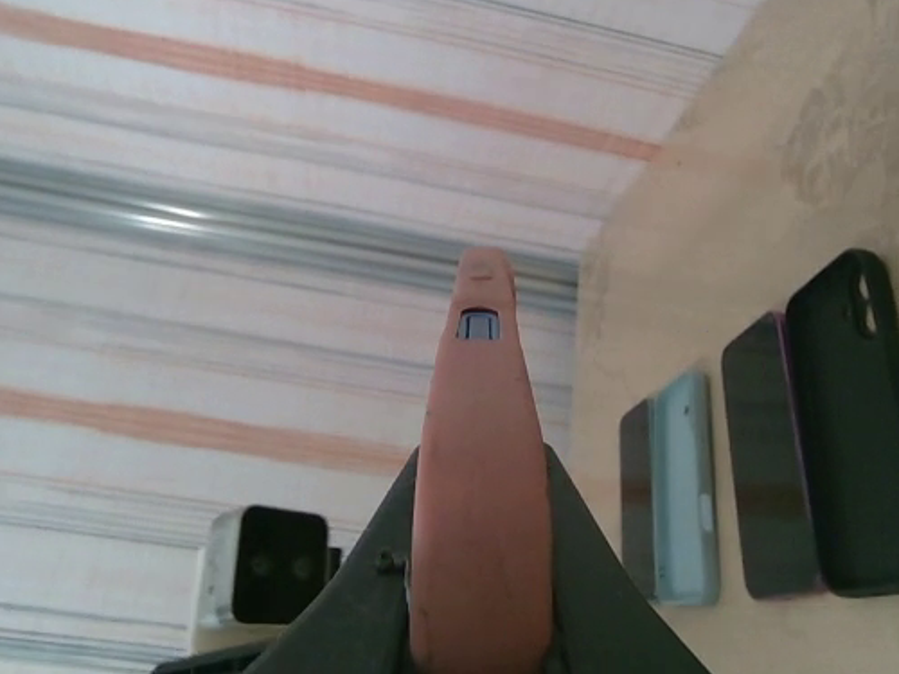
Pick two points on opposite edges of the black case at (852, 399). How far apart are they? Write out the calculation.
True size ≈ 15.0 cm
Endpoints: (823, 269), (895, 592)
Size in pixels = √((895 - 823)² + (592 - 269)²) = 331 px
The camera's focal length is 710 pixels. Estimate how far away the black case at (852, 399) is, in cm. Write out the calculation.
Depth = focal length · true size / size in pixels = 710 · 15.0 / 331 = 32.2 cm
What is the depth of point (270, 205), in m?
0.880
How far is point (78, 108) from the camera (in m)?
0.740
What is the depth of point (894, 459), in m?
0.294
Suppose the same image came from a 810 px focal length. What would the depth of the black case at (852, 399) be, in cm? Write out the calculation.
Depth = focal length · true size / size in pixels = 810 · 15.0 / 331 = 36.7 cm
